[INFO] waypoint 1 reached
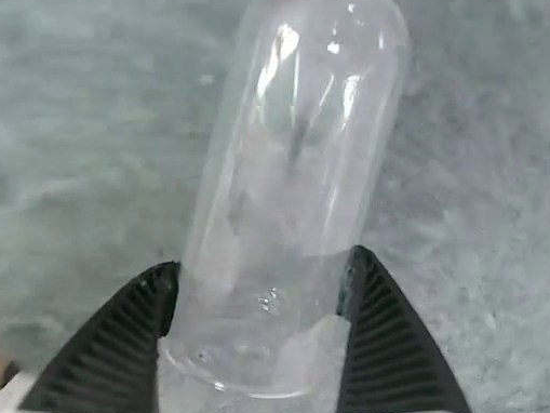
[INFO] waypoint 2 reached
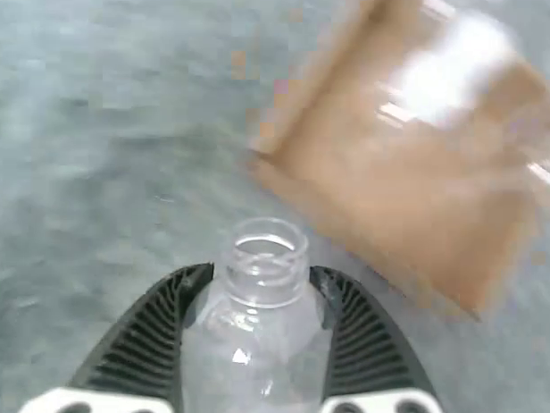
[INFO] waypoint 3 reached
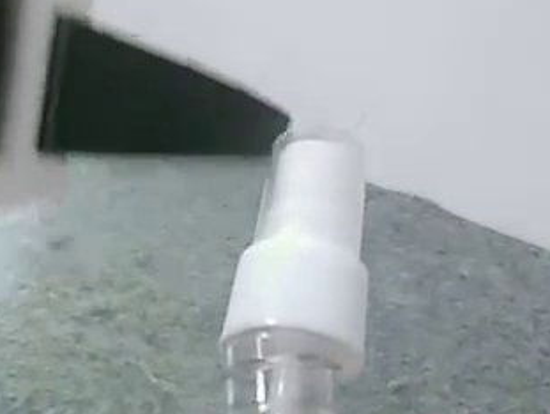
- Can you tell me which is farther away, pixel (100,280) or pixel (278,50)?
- Pixel (278,50), by depth.
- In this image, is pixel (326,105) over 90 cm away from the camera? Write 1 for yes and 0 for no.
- 0
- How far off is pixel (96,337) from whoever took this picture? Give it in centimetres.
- 38.0 cm, roughly.
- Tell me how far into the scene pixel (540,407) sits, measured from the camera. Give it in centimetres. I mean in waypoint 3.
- Depth: 34.3 cm.
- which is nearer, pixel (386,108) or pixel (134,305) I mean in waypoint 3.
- Pixel (134,305) is the nearer one.
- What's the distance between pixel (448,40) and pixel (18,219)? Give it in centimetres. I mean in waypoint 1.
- Best guess: 18.1 cm.
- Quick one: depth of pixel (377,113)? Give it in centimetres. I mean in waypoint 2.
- Close to 28.1 cm.
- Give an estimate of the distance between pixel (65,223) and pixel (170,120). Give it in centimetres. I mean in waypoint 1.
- Estimated: 5.9 cm.
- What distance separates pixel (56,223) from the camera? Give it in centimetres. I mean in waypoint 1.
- Roughly 19.4 cm.
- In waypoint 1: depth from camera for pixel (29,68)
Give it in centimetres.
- About 17.5 cm from the camera.
